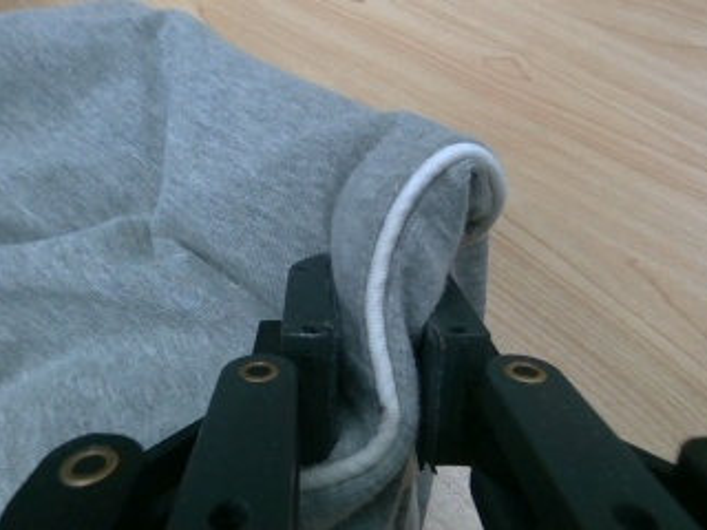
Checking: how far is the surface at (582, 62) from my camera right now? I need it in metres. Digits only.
0.211
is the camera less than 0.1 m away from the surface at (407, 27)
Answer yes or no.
No.
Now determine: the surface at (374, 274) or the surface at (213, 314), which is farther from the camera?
surface at (213, 314)
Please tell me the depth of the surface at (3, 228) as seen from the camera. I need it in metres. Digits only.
0.131
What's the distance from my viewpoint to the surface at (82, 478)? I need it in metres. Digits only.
0.052
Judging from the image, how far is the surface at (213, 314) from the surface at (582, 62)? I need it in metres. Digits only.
0.189
